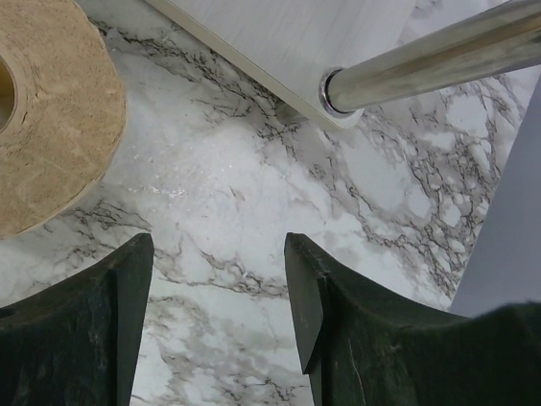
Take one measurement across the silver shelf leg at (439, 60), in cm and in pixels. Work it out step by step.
Physical size ≈ 2.3 cm
Edges: (429, 34), (449, 86)
Size in pixels = √((449 - 429)² + (86 - 34)²) = 56 px
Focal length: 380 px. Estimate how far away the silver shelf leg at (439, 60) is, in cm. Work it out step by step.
Distance = focal length × physical size / size in pixels = 380 × 2.3 / 56 = 15.6 cm
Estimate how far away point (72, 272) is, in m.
0.24
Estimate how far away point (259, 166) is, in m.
0.28
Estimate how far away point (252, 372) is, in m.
0.29
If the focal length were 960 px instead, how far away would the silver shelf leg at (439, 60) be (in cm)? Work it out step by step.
Distance = focal length × physical size / size in pixels = 960 × 2.3 / 56 = 39.4 cm
